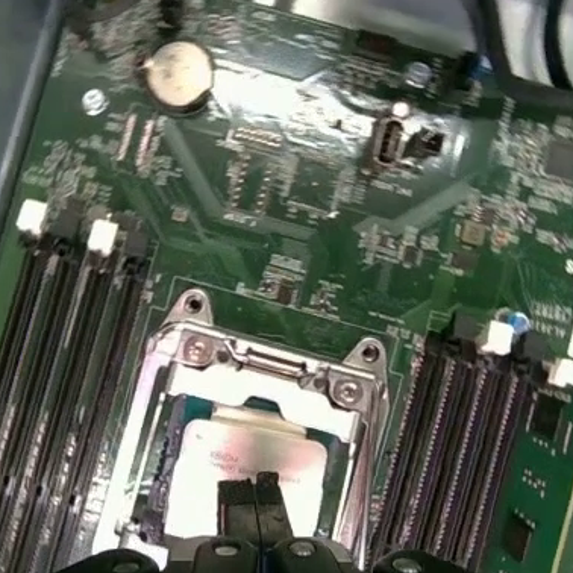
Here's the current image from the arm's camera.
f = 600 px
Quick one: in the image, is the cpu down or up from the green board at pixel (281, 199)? down
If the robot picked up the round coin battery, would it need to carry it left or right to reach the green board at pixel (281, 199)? right
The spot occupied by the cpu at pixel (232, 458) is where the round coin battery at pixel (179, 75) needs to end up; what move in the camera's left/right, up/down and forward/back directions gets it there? 1.6 cm right; 11.3 cm down; 0.7 cm back
